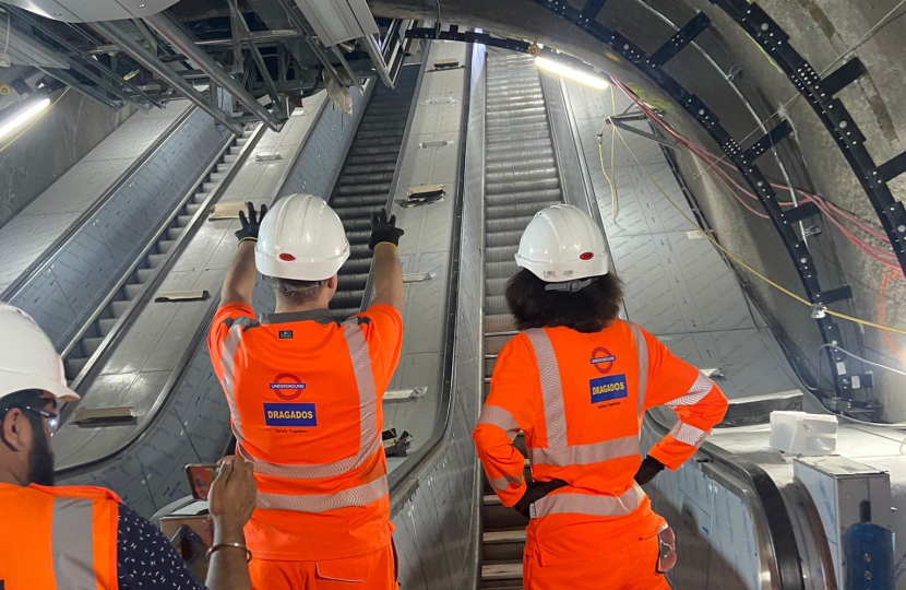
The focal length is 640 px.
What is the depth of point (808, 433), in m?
2.834
